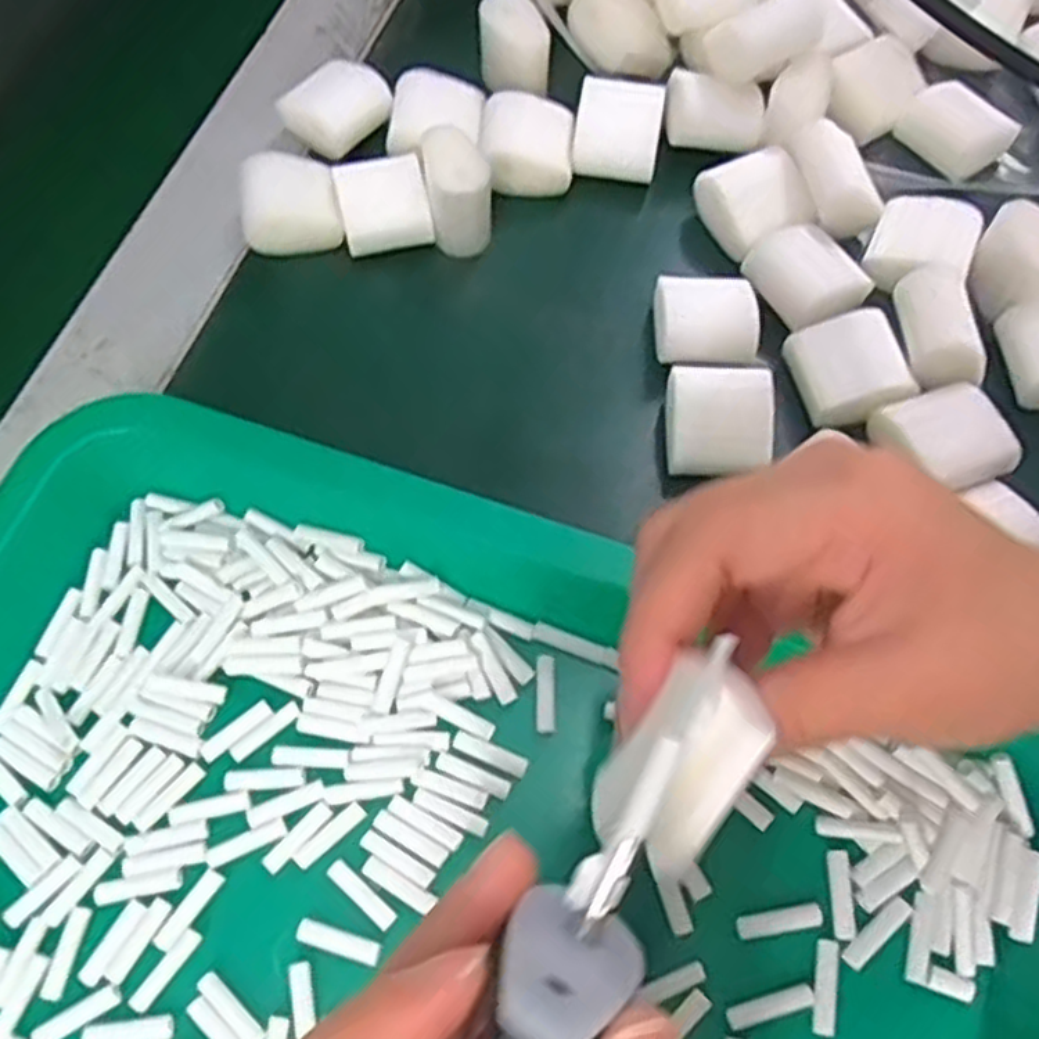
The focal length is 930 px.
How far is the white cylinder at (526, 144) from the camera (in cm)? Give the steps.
Edges: (525, 92), (525, 198)
Physical span ≈ 4.2 cm
Span in pixels = 198 - 92 = 106 px
Distance = focal length * physical span / span in pixels = 930 * 4.2 / 106 = 36.8 cm
